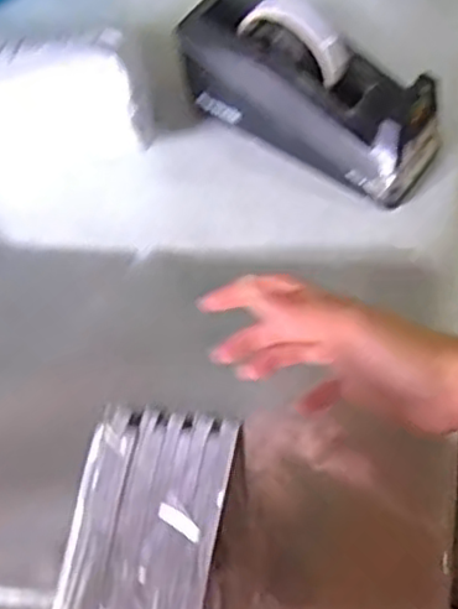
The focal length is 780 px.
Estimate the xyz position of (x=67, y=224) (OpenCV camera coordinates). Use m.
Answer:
(-0.125, -0.063, 0.621)

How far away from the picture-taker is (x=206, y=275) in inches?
22.58

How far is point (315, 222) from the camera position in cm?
60.5

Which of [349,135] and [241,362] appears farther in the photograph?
[349,135]

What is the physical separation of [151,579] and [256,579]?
0.690ft

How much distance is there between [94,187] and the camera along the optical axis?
61.5 cm

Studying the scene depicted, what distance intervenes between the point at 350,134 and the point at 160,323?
19.3 cm

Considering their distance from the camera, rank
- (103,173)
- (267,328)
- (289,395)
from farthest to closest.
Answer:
(103,173) → (289,395) → (267,328)

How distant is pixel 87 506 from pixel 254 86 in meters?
0.351

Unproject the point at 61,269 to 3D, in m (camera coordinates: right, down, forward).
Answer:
(-0.122, -0.027, 0.585)

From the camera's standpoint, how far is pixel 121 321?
56.5 centimetres

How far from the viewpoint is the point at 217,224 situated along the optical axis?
0.620m

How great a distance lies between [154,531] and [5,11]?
1.930 ft

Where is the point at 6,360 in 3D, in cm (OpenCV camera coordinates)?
(-15.5, 3.8, 56.8)

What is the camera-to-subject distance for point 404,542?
0.504 meters

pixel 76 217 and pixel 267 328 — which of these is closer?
pixel 267 328

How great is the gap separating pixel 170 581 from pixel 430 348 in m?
0.160

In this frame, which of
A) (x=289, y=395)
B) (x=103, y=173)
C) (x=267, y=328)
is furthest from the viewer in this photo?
(x=103, y=173)

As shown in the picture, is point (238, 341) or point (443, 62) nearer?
point (238, 341)

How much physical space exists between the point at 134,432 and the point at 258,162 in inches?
13.37

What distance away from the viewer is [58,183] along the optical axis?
2.003ft

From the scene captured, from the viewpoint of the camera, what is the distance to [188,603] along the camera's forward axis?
0.301 m

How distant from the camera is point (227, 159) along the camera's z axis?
0.626 metres
